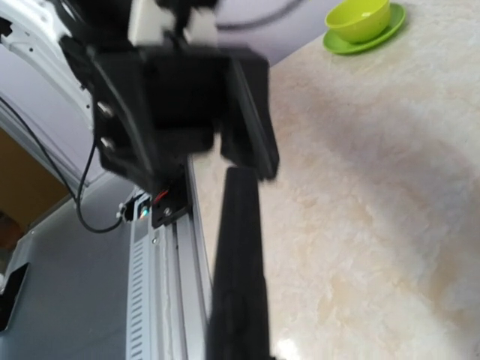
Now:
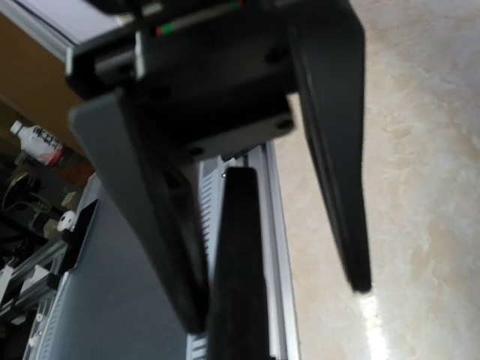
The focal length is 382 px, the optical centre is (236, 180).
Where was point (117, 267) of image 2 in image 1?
[51, 328]
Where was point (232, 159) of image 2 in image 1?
[162, 226]
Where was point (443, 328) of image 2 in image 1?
[347, 359]
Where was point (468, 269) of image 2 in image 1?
[364, 311]
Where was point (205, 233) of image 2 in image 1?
[138, 294]
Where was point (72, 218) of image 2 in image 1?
[1, 280]
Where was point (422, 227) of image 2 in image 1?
[326, 280]
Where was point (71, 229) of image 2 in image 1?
[0, 292]
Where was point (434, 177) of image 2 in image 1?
[336, 239]
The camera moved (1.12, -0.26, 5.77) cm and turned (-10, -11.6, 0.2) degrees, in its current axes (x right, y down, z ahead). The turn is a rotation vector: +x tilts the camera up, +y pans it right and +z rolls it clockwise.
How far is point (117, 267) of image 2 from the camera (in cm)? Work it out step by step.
In image 1: (51, 328)
Lens distortion: too large to triangulate
Estimated depth ≈ 56.1 cm
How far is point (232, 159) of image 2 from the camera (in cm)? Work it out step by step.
In image 1: (162, 226)
Lens distortion: small
With the camera's turn undone = (162, 226) rotated by (10, 11.6, -0.2) degrees = (241, 159)
Disparity in x = 241 - 232 = 9 px, too small to triangulate
Estimated depth ≈ 51.3 cm
